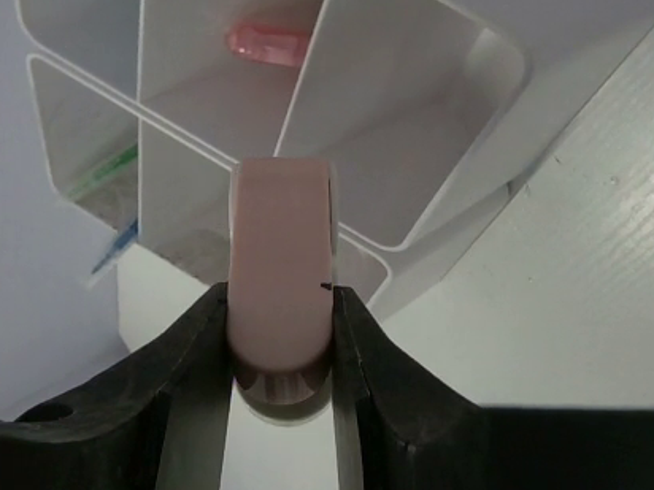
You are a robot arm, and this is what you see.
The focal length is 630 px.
So is the point at 203,392 further from the camera than 5 centimeters, would you say? Yes
Find the depth of the point at 100,438. No need to be exact. ~6 centimeters
Depth-wise, how much farther is the point at 35,195 than the point at 519,317? No need to be exact. ~34 centimeters
Distance of the point at 315,124 from camera < 49 centimeters? Yes
Estimate the distance between the camera and the point at 475,392. No need to be exact. ~33 centimeters
